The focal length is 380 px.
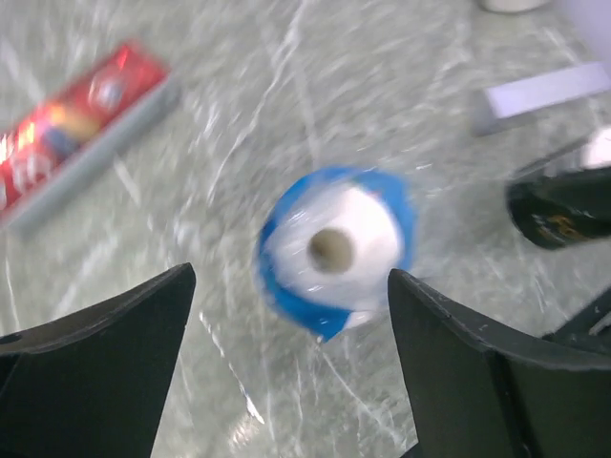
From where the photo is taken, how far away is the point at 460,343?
0.266 ft

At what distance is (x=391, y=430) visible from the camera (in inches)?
13.92

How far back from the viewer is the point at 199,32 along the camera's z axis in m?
0.402

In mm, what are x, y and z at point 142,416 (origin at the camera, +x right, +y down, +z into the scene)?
(-46, 53, 105)

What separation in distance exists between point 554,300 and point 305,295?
32.2 cm

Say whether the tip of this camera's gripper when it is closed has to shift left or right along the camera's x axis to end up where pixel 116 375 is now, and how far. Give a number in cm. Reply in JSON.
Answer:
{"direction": "left", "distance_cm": 4.0}

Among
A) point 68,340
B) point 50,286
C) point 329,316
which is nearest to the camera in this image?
point 68,340

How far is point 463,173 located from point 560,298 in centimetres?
17.7

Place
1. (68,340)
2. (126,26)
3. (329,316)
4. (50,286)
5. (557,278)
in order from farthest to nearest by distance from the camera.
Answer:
(557,278)
(126,26)
(50,286)
(329,316)
(68,340)

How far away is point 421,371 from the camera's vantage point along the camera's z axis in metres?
0.109

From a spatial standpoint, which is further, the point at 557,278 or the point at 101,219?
the point at 557,278

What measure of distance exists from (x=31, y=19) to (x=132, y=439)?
44.6cm

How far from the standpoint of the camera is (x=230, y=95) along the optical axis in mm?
393

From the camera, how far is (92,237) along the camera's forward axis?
0.341m

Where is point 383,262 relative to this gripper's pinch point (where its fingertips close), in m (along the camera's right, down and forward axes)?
(0.064, 0.005, 0.125)

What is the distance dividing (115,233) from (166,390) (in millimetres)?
261

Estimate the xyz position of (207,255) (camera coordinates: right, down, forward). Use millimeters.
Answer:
(-92, 23, 356)

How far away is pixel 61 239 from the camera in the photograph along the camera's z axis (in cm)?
33.6

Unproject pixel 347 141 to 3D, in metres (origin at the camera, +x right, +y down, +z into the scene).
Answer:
(0.047, -0.098, 0.406)

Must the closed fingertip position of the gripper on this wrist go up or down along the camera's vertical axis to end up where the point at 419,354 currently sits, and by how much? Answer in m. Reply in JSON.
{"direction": "down", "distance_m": 0.019}

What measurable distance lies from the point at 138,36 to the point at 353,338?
38.2cm

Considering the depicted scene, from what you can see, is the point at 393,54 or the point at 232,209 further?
the point at 393,54

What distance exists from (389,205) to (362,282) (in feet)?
0.206

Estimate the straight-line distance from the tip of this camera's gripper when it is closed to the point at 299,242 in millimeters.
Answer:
112

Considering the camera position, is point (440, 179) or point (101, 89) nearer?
point (101, 89)

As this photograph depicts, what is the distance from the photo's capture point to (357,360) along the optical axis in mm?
361

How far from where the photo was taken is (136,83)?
1.100 feet
